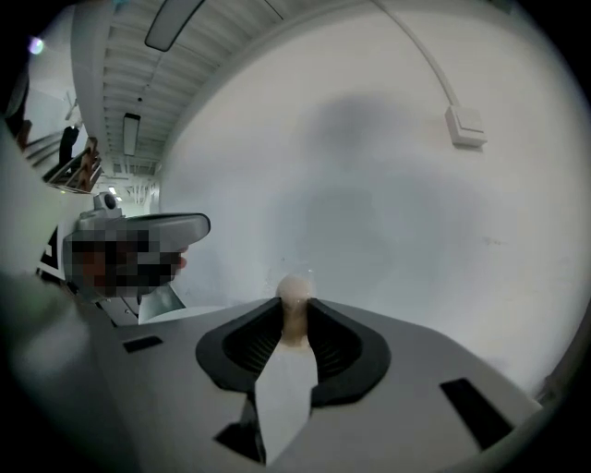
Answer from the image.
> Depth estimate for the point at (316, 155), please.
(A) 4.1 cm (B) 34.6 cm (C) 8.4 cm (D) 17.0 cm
B
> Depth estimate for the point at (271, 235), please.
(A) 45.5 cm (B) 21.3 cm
A
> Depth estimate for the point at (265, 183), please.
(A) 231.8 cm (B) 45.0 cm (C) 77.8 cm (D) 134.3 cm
B
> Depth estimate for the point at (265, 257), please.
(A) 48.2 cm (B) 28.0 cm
A
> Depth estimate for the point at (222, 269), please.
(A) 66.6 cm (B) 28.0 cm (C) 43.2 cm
A
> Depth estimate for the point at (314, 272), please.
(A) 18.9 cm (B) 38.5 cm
B
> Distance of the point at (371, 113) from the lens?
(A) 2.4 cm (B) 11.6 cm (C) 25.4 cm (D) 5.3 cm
C
